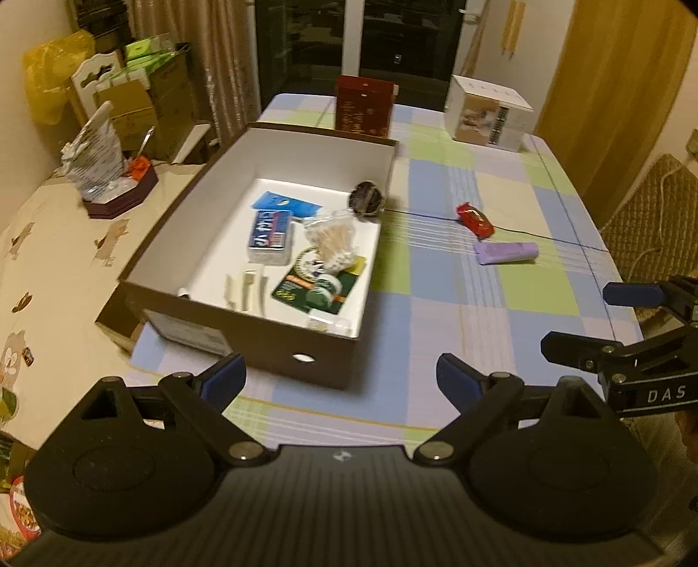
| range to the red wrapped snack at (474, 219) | 50 cm |
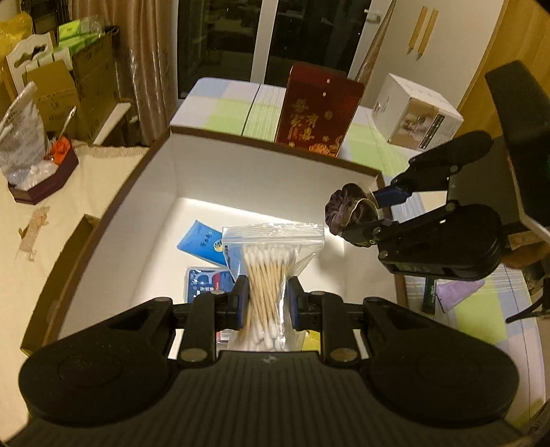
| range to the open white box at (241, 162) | 28 cm |
